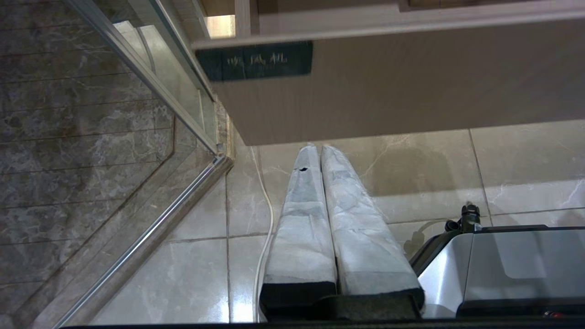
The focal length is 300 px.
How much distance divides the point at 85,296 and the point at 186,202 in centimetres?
23.8

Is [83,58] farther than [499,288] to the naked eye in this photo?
Yes

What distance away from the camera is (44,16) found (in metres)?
0.69

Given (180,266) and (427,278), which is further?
(180,266)

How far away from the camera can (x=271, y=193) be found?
2.010 ft

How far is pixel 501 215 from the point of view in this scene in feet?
1.92

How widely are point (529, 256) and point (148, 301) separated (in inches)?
24.13

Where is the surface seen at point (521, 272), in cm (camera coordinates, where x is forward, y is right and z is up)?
(37.4, 30.6, -13.7)

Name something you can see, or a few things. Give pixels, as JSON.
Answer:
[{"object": "dark label", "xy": [254, 60]}, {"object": "drawer", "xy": [411, 87]}]

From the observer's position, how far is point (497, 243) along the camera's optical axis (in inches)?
15.11

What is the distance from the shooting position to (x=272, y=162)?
0.63m

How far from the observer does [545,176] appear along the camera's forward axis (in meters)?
0.60

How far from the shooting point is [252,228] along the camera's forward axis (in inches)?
23.28

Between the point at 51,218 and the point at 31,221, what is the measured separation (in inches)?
1.51

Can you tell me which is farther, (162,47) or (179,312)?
(179,312)

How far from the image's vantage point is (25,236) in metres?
0.57

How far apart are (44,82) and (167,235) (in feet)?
1.45

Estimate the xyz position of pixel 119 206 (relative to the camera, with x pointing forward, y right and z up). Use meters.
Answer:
(0.578, -0.326, -0.076)
